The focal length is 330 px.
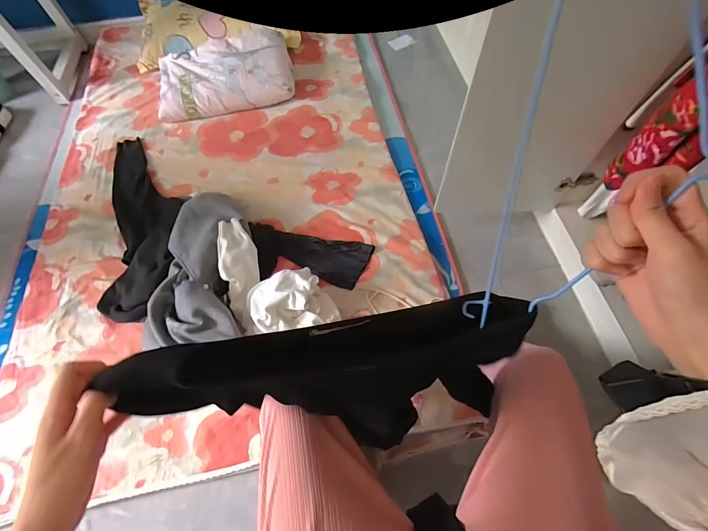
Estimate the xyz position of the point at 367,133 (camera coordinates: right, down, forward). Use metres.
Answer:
(0.060, -0.571, 1.446)

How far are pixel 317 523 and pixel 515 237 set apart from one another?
1.157 meters

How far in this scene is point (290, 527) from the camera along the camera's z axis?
401 mm

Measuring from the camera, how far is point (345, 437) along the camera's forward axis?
0.497 m

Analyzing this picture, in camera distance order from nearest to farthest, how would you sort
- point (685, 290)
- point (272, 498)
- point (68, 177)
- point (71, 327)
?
point (685, 290), point (272, 498), point (71, 327), point (68, 177)

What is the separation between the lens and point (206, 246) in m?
1.038

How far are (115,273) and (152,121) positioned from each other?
77.8cm

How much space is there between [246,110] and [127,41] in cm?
98.2

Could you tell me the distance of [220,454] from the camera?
895 mm

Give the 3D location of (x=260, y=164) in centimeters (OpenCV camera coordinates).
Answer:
(-39.0, -42.1, 139.3)

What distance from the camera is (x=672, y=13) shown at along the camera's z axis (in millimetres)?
680

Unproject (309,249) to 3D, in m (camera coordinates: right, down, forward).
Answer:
(-0.158, -0.058, 1.170)

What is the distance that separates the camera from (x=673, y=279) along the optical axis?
22.0 centimetres

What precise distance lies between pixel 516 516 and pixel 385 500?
159 mm

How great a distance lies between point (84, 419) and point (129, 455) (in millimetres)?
846

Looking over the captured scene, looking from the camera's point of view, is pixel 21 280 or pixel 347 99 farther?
pixel 347 99

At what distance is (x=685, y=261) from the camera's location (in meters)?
0.217

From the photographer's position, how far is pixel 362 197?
4.100ft

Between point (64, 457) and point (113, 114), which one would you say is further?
point (113, 114)

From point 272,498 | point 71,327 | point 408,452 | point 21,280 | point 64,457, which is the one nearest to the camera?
point 64,457

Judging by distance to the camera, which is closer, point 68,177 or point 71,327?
point 71,327

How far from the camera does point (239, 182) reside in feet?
4.476

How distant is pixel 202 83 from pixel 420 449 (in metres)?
1.691
